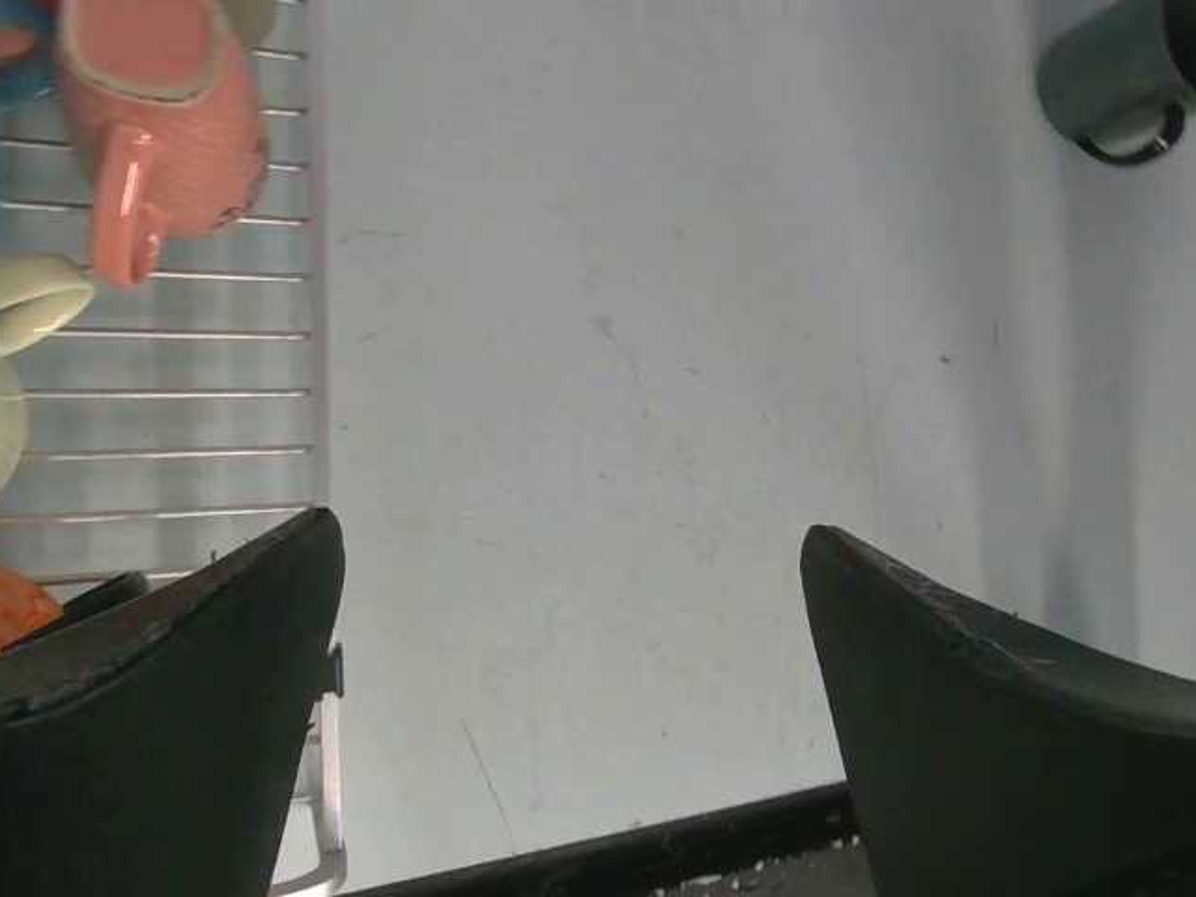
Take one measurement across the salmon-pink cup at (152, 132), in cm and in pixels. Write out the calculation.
Actual size ≈ 5.9 cm
Edge pixels: (75, 148), (260, 112)
Size in the image = √((260 − 75)² + (148 − 112)²) = 188 px
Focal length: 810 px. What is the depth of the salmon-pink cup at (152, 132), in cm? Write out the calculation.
Distance from the camera = focal length × actual size ÷ size in the image = 810 × 5.9 ÷ 188 = 25.4 cm
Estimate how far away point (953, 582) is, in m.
0.508
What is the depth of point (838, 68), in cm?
49.1
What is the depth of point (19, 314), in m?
0.273
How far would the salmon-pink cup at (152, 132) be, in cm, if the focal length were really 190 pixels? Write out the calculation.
Distance from the camera = focal length × actual size ÷ size in the image = 190 × 5.9 ÷ 188 = 6.0 cm
